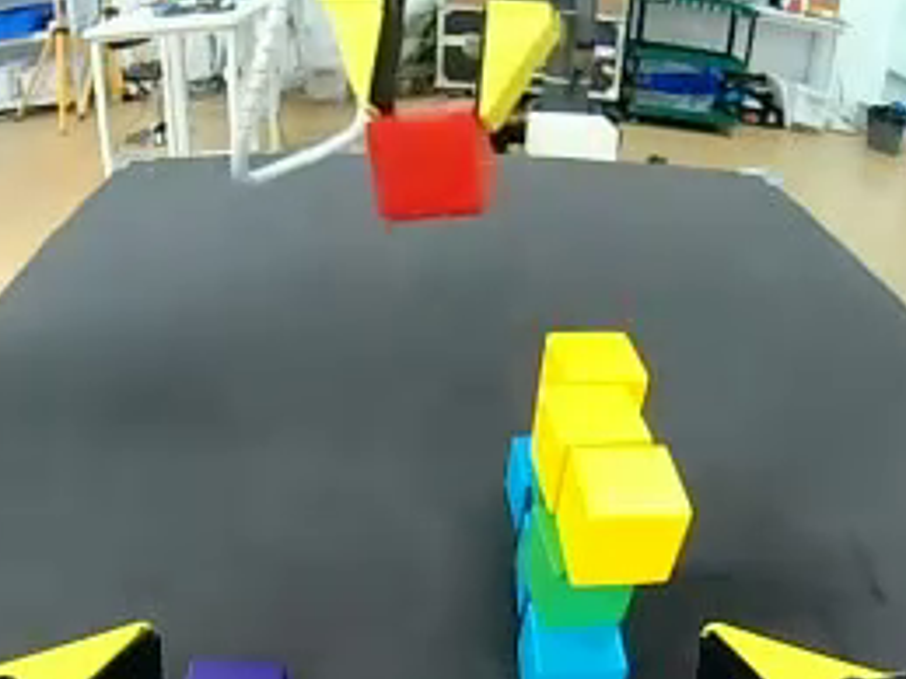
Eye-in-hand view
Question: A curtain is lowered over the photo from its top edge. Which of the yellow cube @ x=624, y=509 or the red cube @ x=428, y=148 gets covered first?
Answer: the red cube

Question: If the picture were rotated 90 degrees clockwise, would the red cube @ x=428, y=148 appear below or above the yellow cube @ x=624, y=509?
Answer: above

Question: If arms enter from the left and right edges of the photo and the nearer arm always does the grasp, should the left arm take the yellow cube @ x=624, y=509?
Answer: no

